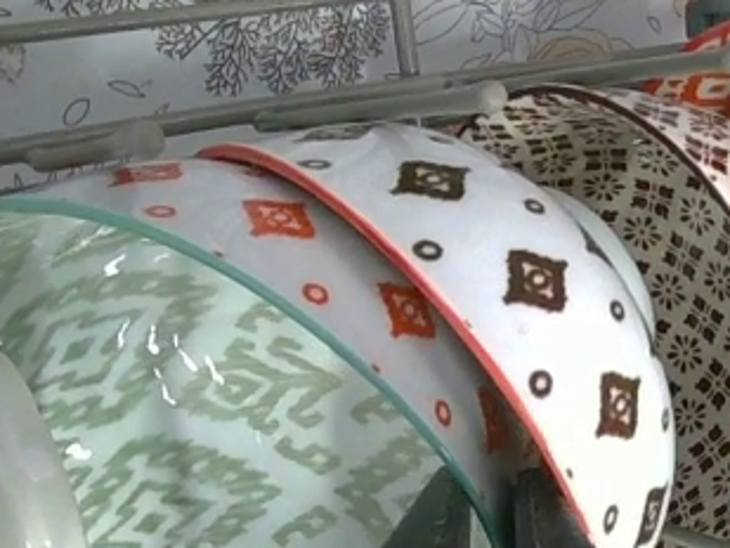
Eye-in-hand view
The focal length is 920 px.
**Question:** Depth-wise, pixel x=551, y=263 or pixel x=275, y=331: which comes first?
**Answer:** pixel x=551, y=263

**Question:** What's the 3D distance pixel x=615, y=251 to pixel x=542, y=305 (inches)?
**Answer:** 1.2

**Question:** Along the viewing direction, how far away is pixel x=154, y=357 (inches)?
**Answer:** 7.9

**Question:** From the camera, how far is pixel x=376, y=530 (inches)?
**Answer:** 7.7

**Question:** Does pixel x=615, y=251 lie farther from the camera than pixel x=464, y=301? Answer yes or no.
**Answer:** yes

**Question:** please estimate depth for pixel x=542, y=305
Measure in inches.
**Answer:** 5.1

